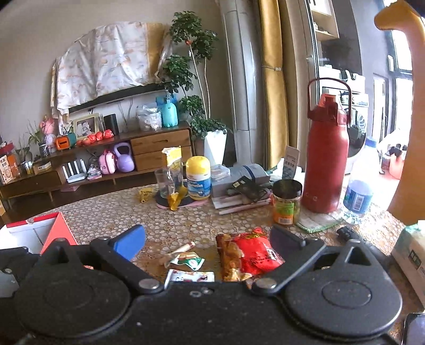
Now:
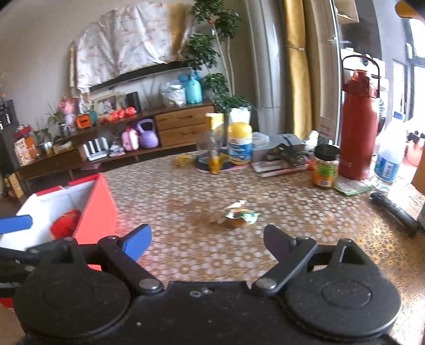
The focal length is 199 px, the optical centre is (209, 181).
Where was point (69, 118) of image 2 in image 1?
[49, 138]
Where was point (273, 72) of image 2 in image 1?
[250, 93]
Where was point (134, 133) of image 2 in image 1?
[110, 156]
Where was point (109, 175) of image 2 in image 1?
[76, 207]
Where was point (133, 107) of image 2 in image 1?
[110, 130]
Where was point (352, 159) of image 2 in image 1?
[318, 191]
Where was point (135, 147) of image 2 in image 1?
[112, 171]
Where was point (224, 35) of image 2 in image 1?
[200, 57]
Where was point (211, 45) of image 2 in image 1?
[188, 67]
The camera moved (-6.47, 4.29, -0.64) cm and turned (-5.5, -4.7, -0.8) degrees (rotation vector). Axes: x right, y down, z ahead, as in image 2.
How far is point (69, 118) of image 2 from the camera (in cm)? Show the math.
Same point in image 1: (49, 138)
Lens distortion: too large to triangulate
Depth ≈ 159.9 cm
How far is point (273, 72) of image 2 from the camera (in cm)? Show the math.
Same point in image 1: (250, 93)
Lens distortion: too large to triangulate
Depth ≈ 132.9 cm
